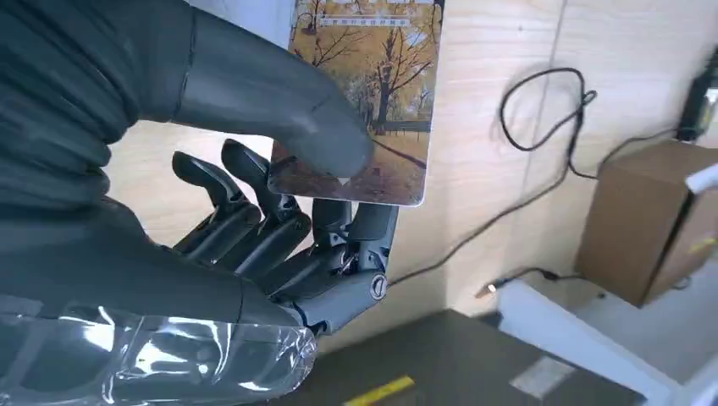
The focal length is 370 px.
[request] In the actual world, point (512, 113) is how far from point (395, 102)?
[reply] 36.6 cm
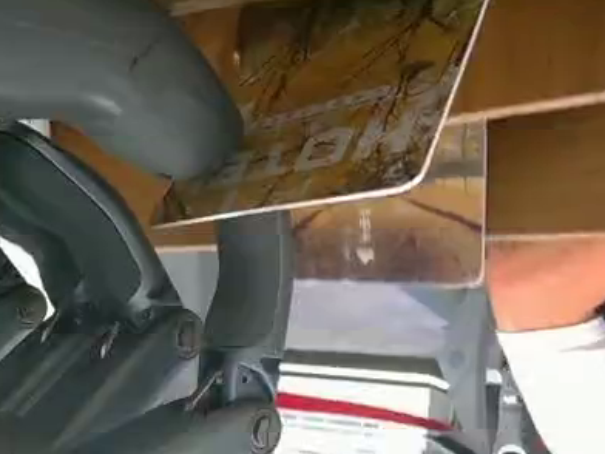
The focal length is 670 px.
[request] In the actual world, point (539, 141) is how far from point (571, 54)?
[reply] 3.2 cm
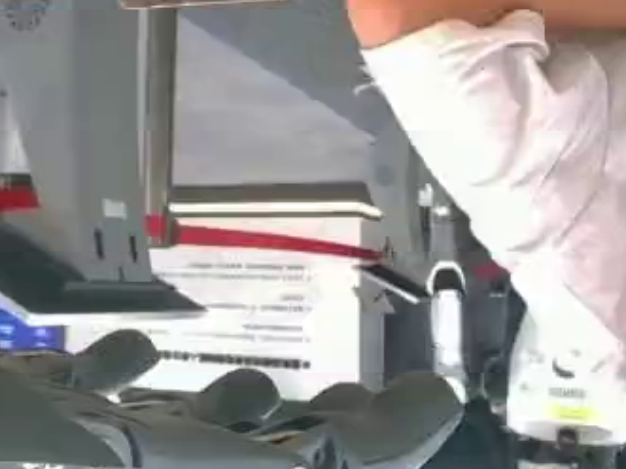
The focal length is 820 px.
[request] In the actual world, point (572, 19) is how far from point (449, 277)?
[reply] 158.3 cm
